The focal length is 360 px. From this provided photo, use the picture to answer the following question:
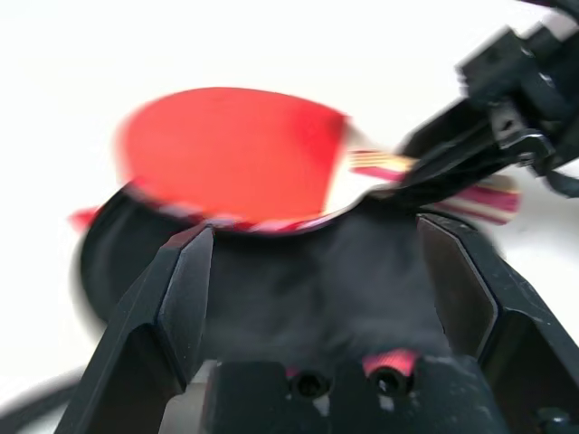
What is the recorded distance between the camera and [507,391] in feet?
0.252

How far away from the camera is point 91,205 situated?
0.286 metres

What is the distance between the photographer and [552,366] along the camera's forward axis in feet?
0.215

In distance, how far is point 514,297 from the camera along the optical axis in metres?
0.077

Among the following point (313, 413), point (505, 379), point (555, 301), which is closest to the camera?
point (313, 413)

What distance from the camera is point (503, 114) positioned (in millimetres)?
180

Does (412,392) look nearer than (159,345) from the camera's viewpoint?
Yes

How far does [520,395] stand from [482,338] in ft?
0.041

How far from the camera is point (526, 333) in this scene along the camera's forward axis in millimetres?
72

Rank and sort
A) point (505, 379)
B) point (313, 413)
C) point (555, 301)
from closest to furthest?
point (313, 413) → point (505, 379) → point (555, 301)

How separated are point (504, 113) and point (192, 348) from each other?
7.14 inches

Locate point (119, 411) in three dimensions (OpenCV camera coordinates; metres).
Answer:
(-0.032, 0.036, 0.067)

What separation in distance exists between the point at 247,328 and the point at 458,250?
154mm

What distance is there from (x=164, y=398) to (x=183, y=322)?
0.018 meters

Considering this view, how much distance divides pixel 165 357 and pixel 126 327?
13mm

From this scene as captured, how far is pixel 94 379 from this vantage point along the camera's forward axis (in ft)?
0.213

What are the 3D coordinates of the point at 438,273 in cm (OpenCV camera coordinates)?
(4.4, 1.6, 10.6)

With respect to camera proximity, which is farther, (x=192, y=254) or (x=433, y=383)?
(x=192, y=254)

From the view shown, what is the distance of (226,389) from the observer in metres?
0.059

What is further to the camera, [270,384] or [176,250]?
[176,250]

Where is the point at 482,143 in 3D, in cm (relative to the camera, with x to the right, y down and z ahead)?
(10.6, -4.2, 19.4)

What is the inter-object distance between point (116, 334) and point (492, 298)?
0.081 meters

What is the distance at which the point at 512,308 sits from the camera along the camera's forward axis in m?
0.074
